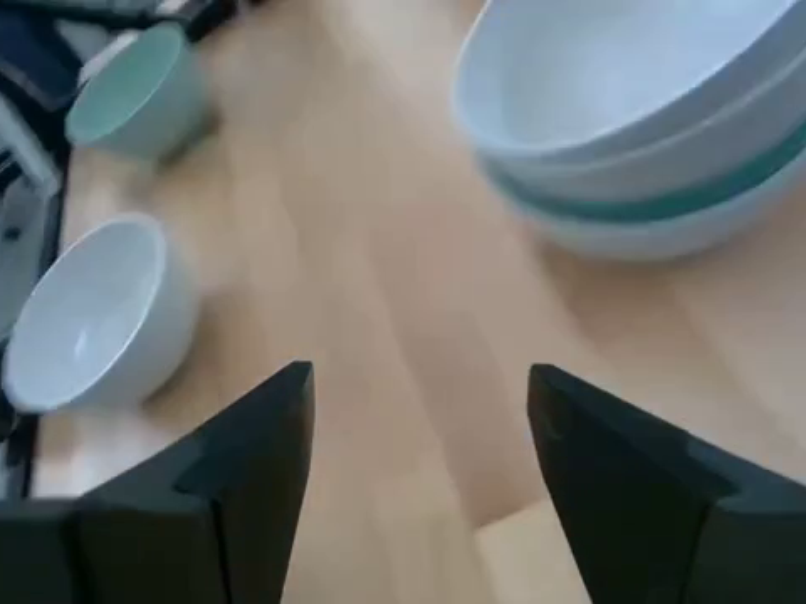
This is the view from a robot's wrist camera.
how far is the hand from the white bowl at (101,338) at the finger tips
(in meters) Answer in a sentence.
Answer: The fingertips are 0.396 m from the white bowl at (101,338).
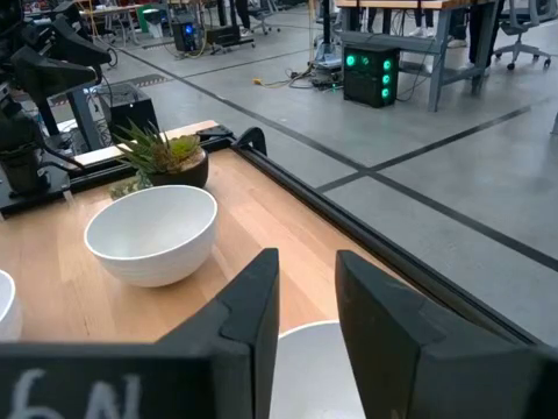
how far is the hand from the top white bowl at (314,389) at the finger tips
(in meters) Answer in a sentence.
Answer: The fingertips are 0.212 m from the top white bowl at (314,389).
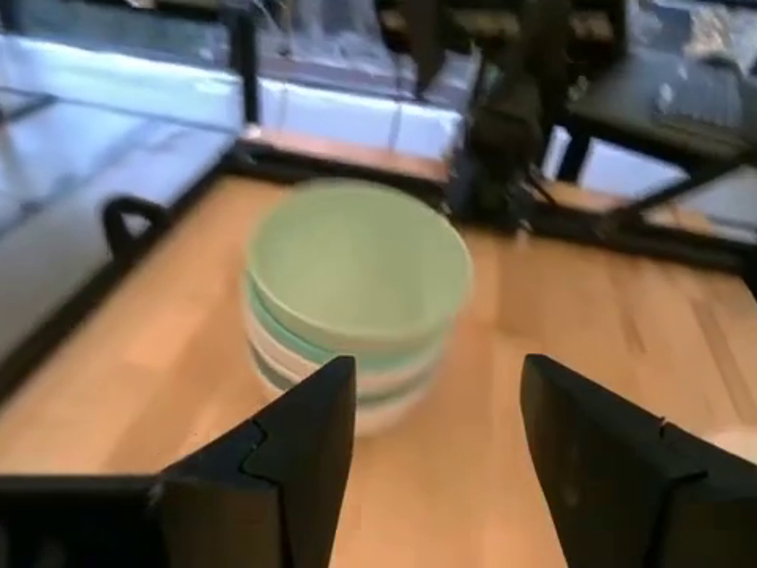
how far is the hand from the pale mint green bowl at (357,257) at the finger tips
(in meters) Answer in a sentence.
Answer: The fingertips are 0.305 m from the pale mint green bowl at (357,257).
